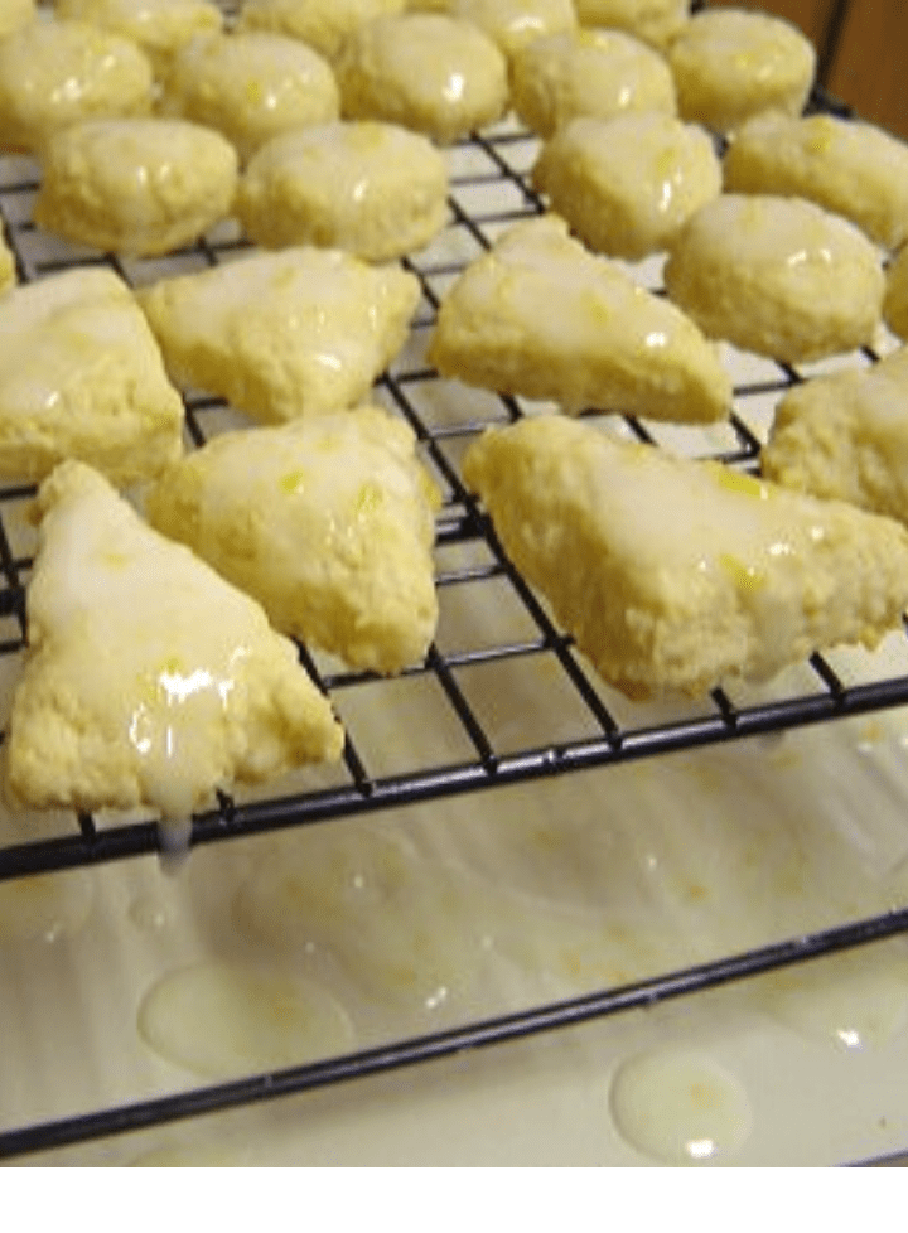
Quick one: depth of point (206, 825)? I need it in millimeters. Estimated at 408 millimeters.
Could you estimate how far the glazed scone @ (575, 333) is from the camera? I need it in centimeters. The camera is 51.4 centimeters from the glazed scone @ (575, 333).
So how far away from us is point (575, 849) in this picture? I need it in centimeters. Close to 50.3 centimeters.
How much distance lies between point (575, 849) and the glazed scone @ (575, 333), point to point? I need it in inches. Best guess: 4.2 inches.
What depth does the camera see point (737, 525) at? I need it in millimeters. Point (737, 525) sits about 452 millimeters away.
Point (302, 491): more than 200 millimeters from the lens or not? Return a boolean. True
